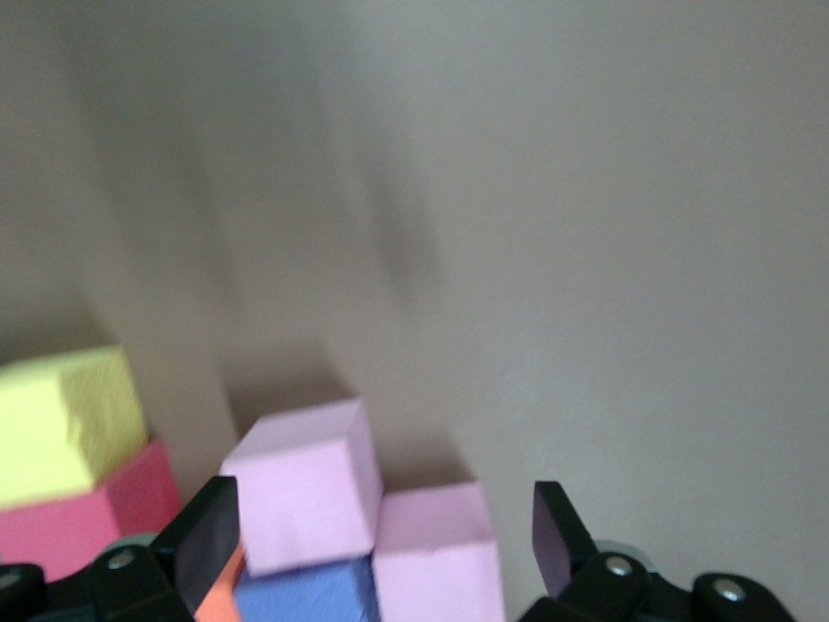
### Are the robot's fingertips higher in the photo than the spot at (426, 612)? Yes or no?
yes

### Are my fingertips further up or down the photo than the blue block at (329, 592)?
up

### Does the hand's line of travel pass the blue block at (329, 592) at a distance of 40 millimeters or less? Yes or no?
no

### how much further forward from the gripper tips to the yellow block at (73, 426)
about 7.3 centimeters

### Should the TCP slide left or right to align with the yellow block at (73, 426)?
left

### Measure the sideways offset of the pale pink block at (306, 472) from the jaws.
4.2 centimeters to the left

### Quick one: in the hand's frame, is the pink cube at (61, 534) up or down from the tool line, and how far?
5.0 centimeters down

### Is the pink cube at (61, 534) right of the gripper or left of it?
left

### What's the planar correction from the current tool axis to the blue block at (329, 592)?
3.3 centimeters to the left / 8.0 centimeters down

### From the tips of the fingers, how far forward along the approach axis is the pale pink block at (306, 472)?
about 6.8 centimeters

